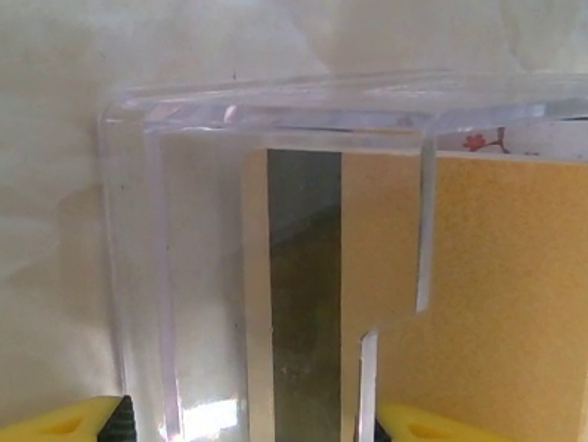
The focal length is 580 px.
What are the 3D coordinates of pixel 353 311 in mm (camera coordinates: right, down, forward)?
(9, 14, 90)

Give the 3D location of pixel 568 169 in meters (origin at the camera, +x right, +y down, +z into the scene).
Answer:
(0.035, -0.007, 0.079)

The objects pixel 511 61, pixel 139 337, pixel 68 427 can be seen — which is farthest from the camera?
pixel 511 61

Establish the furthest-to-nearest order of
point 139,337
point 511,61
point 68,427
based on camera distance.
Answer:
point 511,61, point 139,337, point 68,427

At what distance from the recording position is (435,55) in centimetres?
14.2

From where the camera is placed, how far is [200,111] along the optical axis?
9.7 cm

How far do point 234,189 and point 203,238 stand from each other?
0.42 inches

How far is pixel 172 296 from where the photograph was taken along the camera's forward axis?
0.101 meters

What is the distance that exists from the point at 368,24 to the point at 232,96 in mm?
40

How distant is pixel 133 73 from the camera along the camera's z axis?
0.289 ft

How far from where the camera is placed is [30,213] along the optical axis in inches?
3.19

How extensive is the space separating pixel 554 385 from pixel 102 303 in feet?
0.224

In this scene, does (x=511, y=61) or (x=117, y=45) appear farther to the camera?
(x=511, y=61)

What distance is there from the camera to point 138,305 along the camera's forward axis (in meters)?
0.097

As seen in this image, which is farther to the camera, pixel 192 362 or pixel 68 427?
pixel 192 362

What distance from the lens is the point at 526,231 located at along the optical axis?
82 mm

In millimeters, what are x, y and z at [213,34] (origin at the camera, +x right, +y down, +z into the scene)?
(-14, -31, 97)

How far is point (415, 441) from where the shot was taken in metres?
0.077

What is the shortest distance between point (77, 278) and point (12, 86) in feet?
0.100

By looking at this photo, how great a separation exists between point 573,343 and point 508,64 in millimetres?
106

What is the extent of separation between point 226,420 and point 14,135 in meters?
0.070

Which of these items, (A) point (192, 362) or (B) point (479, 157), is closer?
(B) point (479, 157)

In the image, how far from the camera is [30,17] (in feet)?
0.248
